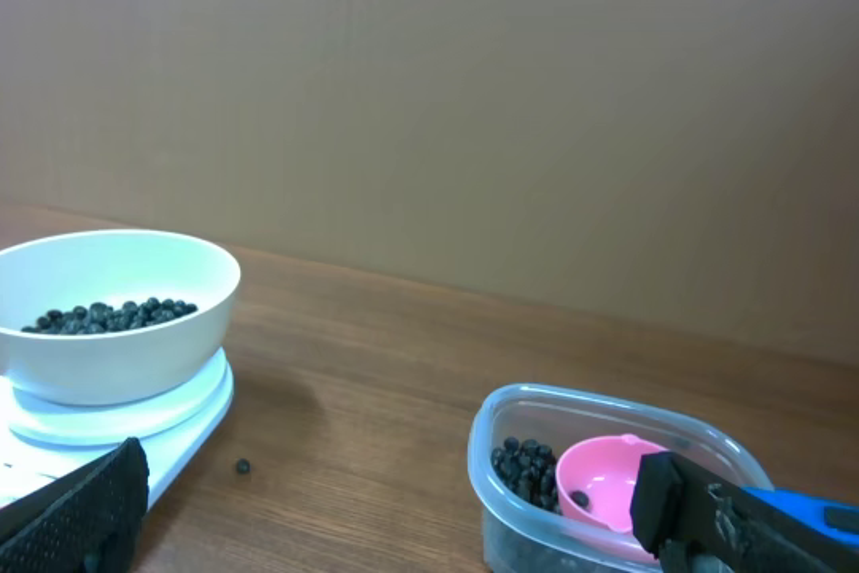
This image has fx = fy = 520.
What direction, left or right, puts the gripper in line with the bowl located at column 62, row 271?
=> That's left.
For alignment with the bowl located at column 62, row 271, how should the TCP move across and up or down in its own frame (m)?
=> In the gripper frame, pointing the fingers straight at the bowl located at column 62, row 271 calls for a shift of 0.257 m left and 0.080 m down.
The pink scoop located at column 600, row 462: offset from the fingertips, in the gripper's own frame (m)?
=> Move the gripper 0.115 m right, 0.144 m down and 0.156 m forward.
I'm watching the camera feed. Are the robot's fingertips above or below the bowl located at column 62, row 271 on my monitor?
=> The robot's fingertips appear below the bowl located at column 62, row 271 in the image.
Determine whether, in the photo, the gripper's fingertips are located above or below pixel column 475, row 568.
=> The gripper's fingertips appear above pixel column 475, row 568 in the photo.
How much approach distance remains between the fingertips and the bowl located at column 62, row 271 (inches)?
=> Roughly 11.2 in ahead of the tips.
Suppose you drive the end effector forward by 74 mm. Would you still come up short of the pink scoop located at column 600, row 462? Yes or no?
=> Yes
